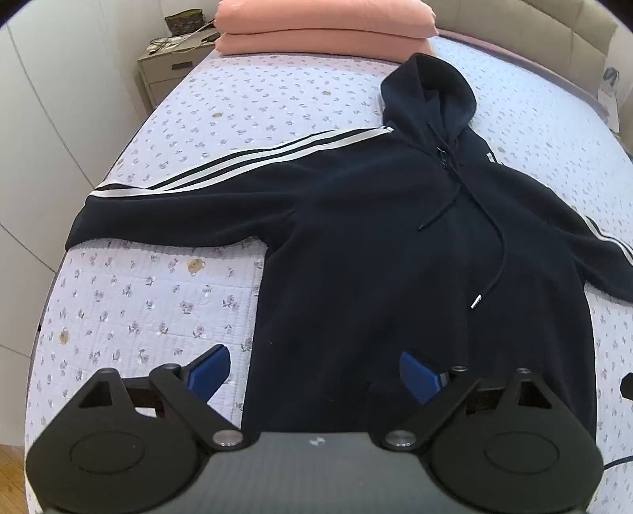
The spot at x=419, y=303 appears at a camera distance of 0.32 m.
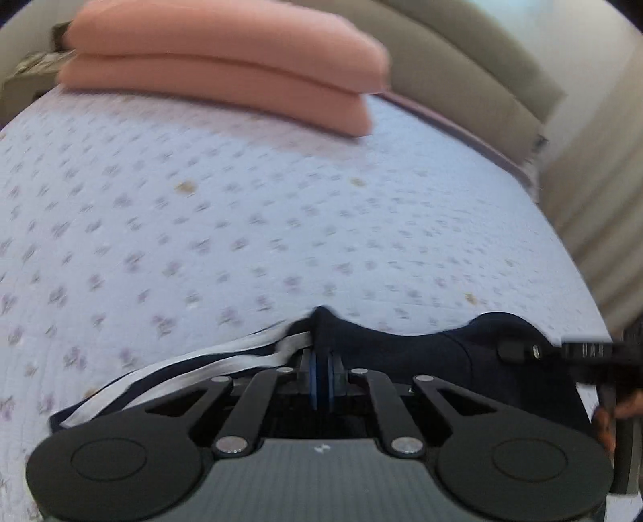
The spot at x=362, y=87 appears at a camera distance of 0.45 m.
